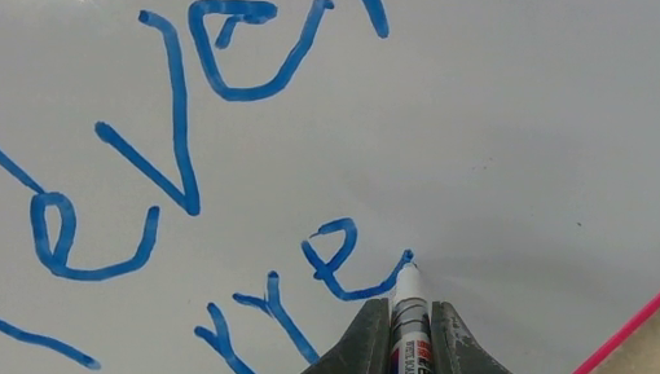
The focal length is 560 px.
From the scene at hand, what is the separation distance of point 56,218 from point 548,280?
158mm

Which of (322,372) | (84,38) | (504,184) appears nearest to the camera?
(322,372)

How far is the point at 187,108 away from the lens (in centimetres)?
16.3

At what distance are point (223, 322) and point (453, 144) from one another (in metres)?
0.09

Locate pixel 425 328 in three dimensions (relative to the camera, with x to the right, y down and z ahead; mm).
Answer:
(21, 31, 121)

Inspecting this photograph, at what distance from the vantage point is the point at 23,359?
0.594 ft

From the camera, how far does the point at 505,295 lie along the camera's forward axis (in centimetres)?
19.4

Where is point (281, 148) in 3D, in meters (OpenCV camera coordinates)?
(-0.013, -0.011, 0.168)

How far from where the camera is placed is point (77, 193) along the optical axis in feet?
0.55

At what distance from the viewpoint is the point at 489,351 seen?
20.2cm

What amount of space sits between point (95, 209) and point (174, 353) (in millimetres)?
52

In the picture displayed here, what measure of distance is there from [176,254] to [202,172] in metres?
0.03

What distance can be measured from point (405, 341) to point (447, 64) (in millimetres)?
88

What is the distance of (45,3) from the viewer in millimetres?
152

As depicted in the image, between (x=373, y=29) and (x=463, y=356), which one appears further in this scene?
(x=373, y=29)

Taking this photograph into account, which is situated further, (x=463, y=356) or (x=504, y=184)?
(x=504, y=184)

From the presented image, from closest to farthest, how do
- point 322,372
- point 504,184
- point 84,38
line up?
1. point 322,372
2. point 84,38
3. point 504,184

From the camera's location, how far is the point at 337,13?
157 millimetres

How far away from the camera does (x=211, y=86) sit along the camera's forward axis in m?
0.16

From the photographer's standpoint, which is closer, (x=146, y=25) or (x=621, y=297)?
(x=146, y=25)

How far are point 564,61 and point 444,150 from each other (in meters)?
0.05

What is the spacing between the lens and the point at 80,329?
180mm

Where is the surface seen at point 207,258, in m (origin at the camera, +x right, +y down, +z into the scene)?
(-0.036, 0.022, 0.176)
